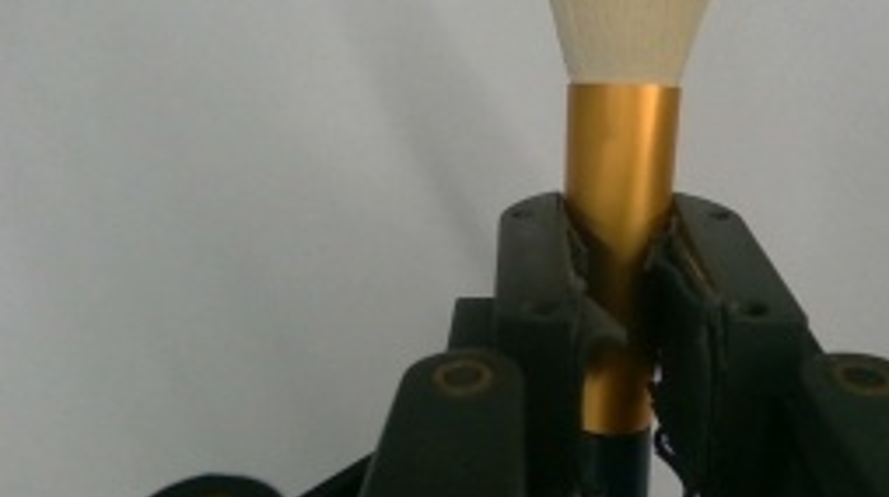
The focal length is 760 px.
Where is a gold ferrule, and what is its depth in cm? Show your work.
Location: (621, 113)
Opposite edges: (610, 433), (624, 86)
Apparent size = sqrt((624 - 610)^2 + (433 - 86)^2) = 347 px
True size: about 4.0 cm
Distance = focal length * true size / apparent size = 760 * 4.0 / 347 = 8.8 cm
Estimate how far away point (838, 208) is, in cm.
19.3
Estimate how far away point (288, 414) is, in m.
0.18
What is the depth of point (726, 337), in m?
0.07
